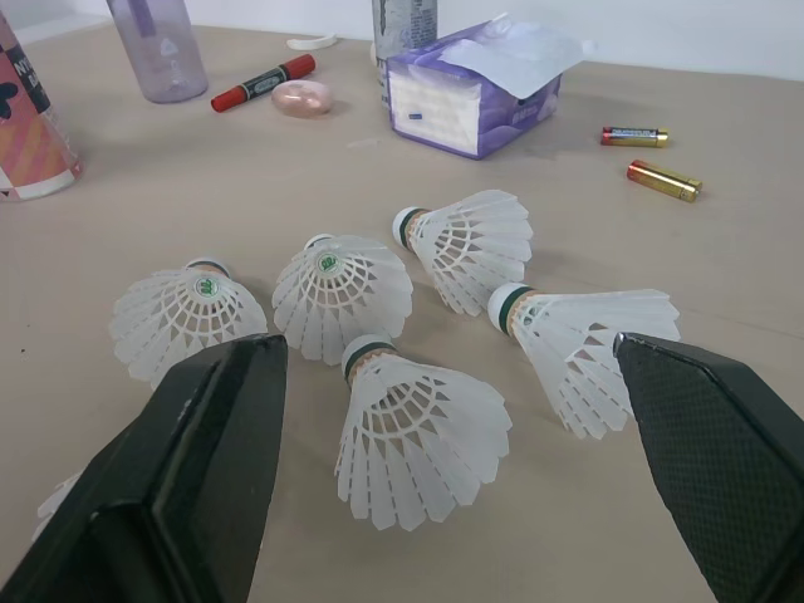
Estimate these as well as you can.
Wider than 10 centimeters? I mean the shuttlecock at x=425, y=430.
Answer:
No.
